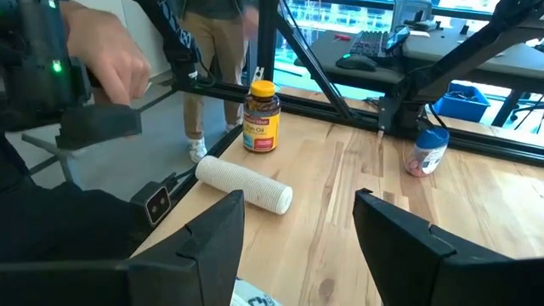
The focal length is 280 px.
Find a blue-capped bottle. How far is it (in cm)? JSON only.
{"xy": [422, 161], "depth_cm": 51.6}
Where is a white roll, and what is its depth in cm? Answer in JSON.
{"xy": [227, 177], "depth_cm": 44.2}
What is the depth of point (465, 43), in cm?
45.4
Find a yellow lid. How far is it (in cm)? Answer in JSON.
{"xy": [263, 88], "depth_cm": 51.1}
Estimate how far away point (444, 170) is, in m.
0.564
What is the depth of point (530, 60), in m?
0.819
